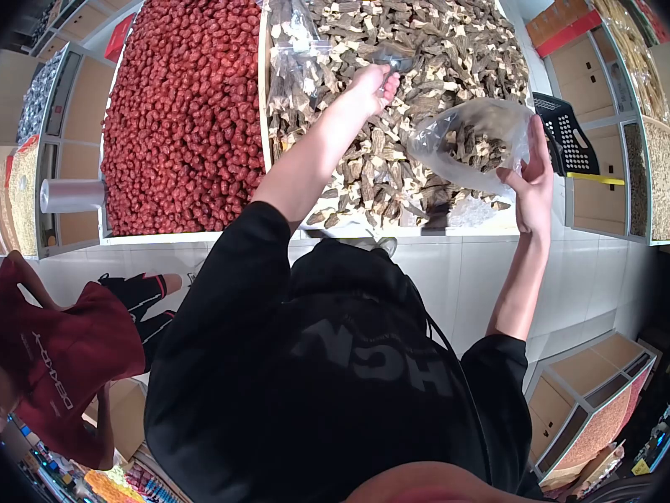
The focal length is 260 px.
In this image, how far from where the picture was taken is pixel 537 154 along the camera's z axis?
0.772ft

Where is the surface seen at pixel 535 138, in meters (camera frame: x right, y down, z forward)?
(0.259, -0.145, 0.231)

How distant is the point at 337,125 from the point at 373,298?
0.290 meters

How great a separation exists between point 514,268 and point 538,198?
0.374 ft

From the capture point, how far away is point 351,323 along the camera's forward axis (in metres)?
0.307

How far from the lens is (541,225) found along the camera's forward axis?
0.246 metres

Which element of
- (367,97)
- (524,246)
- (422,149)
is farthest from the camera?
(422,149)

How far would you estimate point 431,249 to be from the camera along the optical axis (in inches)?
57.45

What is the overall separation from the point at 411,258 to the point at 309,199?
128.0 cm

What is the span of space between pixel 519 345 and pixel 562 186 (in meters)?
1.933

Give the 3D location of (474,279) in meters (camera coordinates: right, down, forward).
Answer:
(0.895, 0.186, 1.464)

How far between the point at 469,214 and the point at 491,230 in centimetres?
9.6

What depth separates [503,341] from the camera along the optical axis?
1.043ft

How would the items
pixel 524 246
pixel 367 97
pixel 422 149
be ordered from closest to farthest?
pixel 524 246
pixel 367 97
pixel 422 149

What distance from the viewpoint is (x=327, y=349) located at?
23.1 centimetres

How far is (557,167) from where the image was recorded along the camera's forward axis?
77.6cm

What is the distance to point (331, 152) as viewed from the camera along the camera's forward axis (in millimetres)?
321

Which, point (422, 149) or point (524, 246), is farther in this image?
point (422, 149)

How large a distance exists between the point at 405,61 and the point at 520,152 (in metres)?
0.277

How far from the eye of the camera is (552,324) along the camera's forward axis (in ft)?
5.106

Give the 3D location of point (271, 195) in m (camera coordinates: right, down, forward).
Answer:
(-0.077, -0.067, 0.297)
